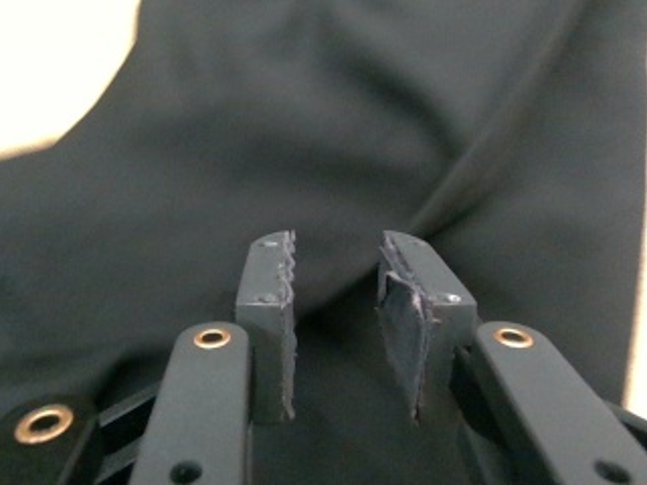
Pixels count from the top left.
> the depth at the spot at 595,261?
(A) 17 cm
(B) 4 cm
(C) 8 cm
A
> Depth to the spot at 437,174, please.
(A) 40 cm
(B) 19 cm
B
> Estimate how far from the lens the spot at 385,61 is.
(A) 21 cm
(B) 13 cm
A
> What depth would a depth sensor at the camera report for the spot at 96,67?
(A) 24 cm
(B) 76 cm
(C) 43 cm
A
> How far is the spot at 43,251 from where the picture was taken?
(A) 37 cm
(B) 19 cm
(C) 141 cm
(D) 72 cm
B
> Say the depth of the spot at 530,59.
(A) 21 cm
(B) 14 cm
A
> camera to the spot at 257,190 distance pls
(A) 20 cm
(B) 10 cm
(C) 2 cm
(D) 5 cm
A
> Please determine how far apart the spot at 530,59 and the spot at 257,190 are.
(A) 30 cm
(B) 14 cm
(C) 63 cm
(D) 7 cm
B
